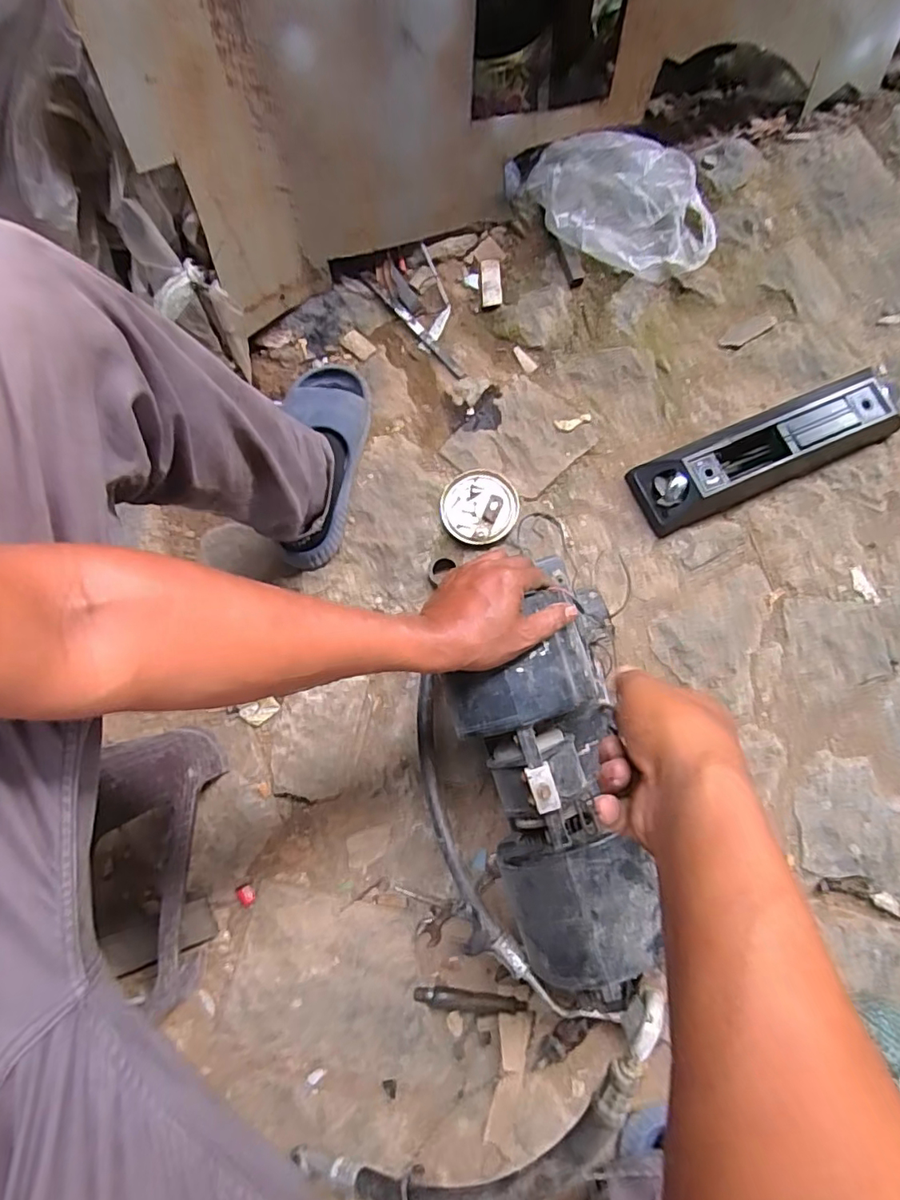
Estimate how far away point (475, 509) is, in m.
0.790
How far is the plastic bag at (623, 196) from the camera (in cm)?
83.8
